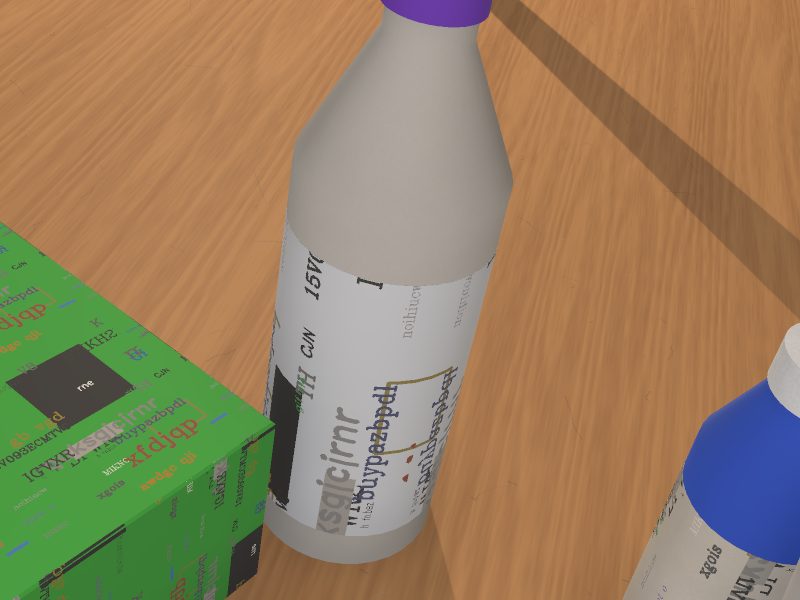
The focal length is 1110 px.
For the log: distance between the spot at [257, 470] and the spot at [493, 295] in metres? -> ~0.211 metres
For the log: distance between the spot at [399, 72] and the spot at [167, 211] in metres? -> ~0.269 metres
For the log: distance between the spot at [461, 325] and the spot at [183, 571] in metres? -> ~0.112 metres
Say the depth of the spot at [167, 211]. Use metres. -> Estimated at 0.536 metres.
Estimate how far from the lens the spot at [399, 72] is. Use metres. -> Close to 0.293 metres.
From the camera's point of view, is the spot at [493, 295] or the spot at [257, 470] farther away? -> The spot at [493, 295] is further.
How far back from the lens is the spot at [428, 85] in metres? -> 0.293 metres or so.
